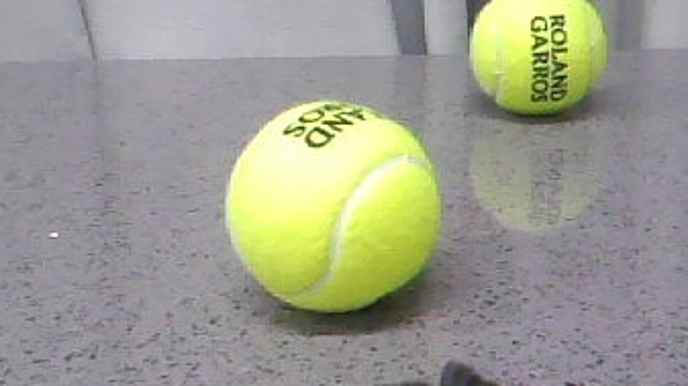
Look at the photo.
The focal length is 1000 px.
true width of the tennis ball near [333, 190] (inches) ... 3
